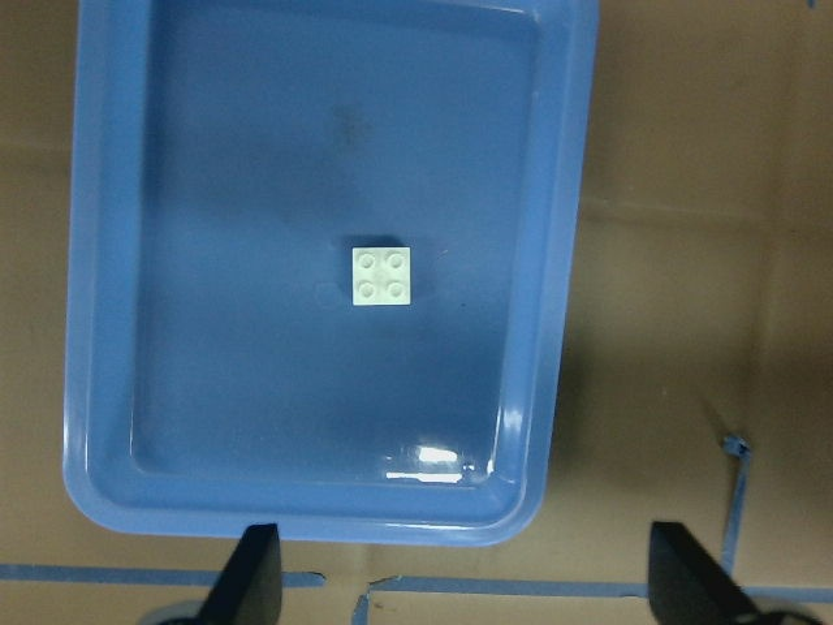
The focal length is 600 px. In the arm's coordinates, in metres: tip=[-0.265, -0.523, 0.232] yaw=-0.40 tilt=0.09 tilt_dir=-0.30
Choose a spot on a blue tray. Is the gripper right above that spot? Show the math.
Blue tray: pixel (258, 137)
Spot straight below the gripper: (407, 367)
Offset right in the image ~ -0.090 m
Offset up in the image ~ 0.146 m
Image right, in the arm's axes = (cos(yaw), sin(yaw)) = (cos(-0.40), sin(-0.40)) = (0.921, -0.389)
Image up, in the arm's axes = (-sin(yaw), cos(yaw)) = (0.389, 0.921)
Move = offset right * image right + offset up * image up = -0.090 * (0.921, -0.389) + 0.146 * (0.389, 0.921) = (-0.026, 0.169) m
Goal = tip + move = (-0.265, -0.523) + (-0.026, 0.169) = (-0.291, -0.354) m
Distance to move = sqrt((-0.026)**2 + 0.169**2) = 0.171 m
Lined up (within 0.02 m)? 0.171 >= 0.02, so no
